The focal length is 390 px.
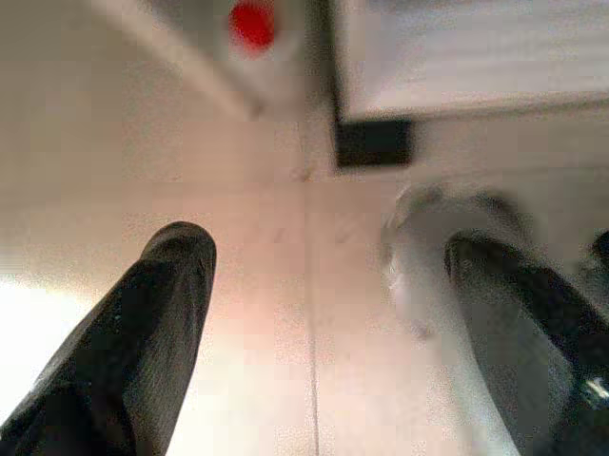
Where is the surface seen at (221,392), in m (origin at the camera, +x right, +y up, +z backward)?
(-0.137, -0.263, -0.604)

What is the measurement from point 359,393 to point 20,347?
0.566m

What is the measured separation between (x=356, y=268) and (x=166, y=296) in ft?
1.692

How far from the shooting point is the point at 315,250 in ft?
1.891

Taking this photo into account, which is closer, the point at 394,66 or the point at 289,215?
the point at 394,66

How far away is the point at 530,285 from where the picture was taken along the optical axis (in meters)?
0.071

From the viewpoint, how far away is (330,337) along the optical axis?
0.586 m

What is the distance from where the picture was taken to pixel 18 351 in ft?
2.101

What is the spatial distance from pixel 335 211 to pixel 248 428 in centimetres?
37.1

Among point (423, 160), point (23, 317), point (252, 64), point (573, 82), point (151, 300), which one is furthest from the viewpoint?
point (23, 317)

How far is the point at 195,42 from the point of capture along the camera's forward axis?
0.317 meters

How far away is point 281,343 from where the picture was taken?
0.593 m

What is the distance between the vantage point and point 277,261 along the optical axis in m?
0.585

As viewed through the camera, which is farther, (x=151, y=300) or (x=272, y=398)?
(x=272, y=398)

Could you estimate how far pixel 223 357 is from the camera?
60.1 cm

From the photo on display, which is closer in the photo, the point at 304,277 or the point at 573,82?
the point at 573,82

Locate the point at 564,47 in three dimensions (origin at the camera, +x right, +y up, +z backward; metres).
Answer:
(0.285, 0.199, -0.424)

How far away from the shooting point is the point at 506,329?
2.88 inches

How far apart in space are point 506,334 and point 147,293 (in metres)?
0.067

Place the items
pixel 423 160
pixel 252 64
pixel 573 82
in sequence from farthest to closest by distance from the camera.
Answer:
pixel 423 160 > pixel 573 82 > pixel 252 64

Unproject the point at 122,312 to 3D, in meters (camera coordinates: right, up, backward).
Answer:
(-0.030, -0.014, -0.063)

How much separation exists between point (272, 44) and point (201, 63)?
0.231 ft

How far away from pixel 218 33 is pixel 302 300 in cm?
38.9
